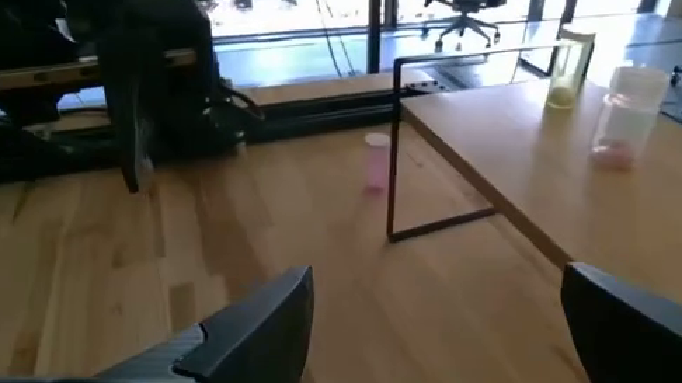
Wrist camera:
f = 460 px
How far to go forward till I'm level with the pink bottle near (375, 181)?
A: 876 millimeters
B: 1881 millimeters
C: 408 millimeters
D: 4037 millimeters
C
Is the pink bottle near (375, 181) to the gripper's left or to its right?
A: left
B: right
A
